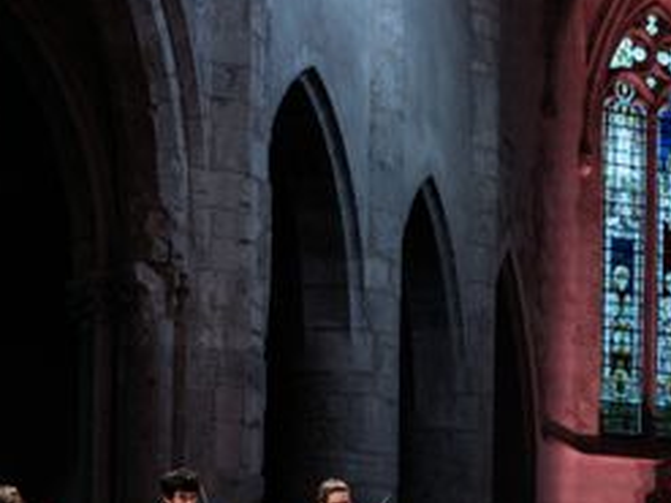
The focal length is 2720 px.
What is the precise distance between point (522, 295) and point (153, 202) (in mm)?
15157

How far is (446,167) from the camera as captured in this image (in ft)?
97.2

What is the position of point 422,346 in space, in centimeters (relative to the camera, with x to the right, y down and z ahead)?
(97, 106, 3034)

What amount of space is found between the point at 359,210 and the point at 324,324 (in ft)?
3.64

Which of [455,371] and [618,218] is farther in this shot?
[618,218]

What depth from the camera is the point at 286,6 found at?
2275 cm

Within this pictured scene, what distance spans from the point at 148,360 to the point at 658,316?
21.6m

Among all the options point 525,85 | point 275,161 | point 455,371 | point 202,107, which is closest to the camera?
point 202,107

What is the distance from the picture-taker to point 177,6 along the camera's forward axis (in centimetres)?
2020

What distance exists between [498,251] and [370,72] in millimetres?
6866

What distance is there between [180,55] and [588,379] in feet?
65.5

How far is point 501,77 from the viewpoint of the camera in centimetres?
3344

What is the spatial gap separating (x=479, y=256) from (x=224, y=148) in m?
10.6

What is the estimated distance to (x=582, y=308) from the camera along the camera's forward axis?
3981 centimetres

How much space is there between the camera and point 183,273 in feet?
67.2

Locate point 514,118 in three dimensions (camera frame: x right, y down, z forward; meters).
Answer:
(2.29, -1.70, 34.74)

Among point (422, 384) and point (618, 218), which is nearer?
point (422, 384)

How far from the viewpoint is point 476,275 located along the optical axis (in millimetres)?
30941

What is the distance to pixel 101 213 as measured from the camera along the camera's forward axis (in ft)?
69.5

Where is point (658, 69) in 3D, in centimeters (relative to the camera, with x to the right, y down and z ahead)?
(493, -277, 4152)

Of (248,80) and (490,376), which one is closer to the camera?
(248,80)

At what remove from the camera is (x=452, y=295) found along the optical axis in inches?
1192

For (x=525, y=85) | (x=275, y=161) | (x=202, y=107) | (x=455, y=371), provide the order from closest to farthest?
(x=202, y=107) → (x=275, y=161) → (x=455, y=371) → (x=525, y=85)
